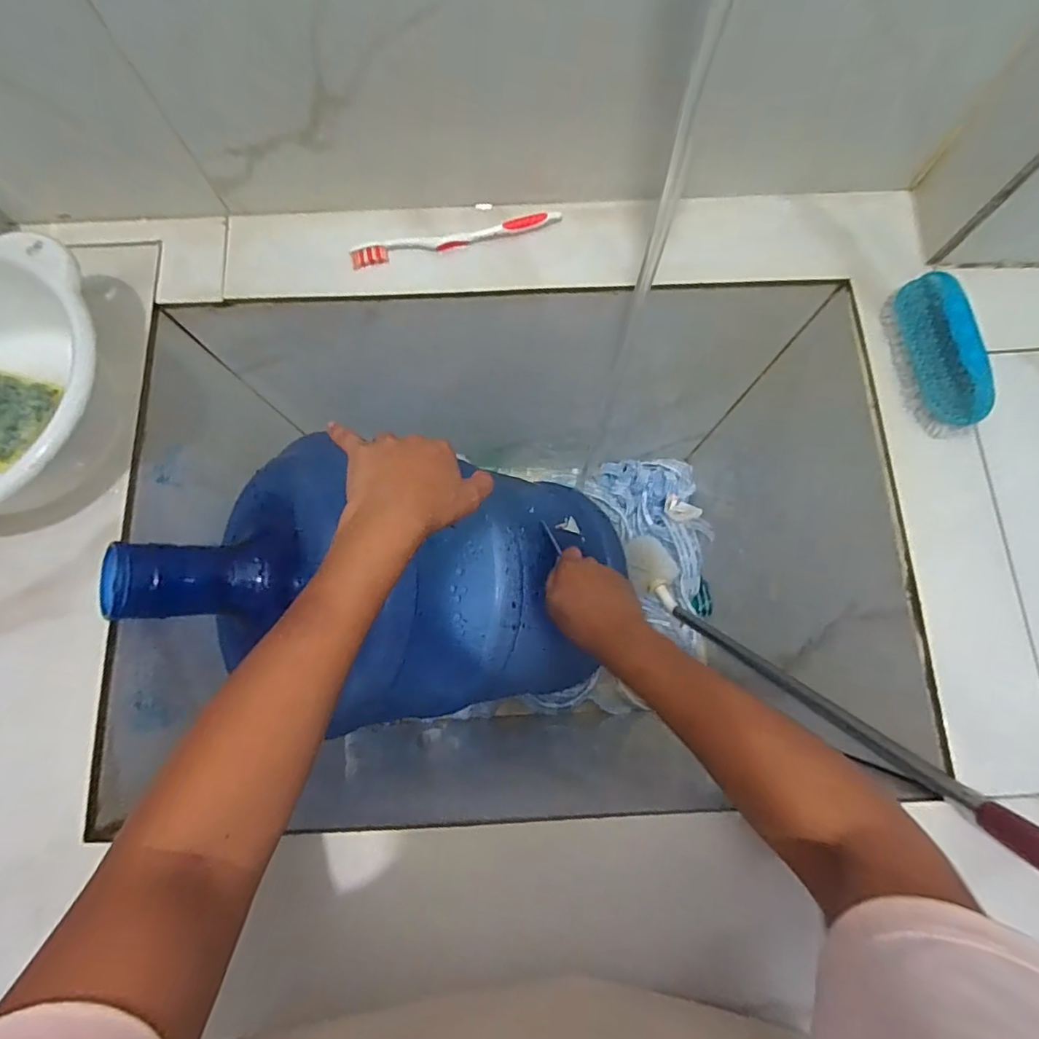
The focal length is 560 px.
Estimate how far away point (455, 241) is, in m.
0.466
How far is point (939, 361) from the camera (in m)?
0.403
